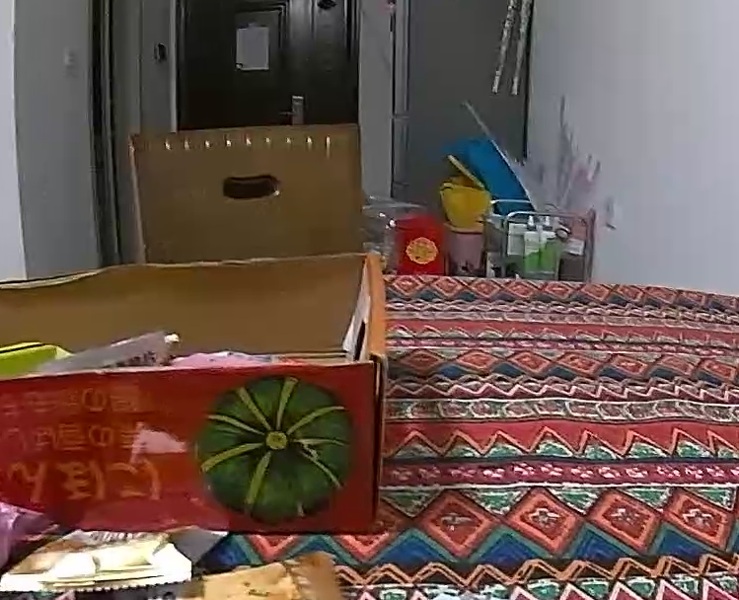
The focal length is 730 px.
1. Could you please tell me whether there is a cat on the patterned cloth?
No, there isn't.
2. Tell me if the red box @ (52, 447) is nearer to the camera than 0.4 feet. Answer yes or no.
no
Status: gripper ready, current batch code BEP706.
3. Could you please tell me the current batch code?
The current batch code is BEP706.
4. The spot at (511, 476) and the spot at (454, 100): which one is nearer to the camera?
spot at (511, 476)
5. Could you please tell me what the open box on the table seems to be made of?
It seems to be made of cardboard.
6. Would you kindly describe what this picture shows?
An open box with a green pumpkin printed on its side sits on a table with a colourful geometric-patterned cloth, with some packets in and around it and a dark door in the background.
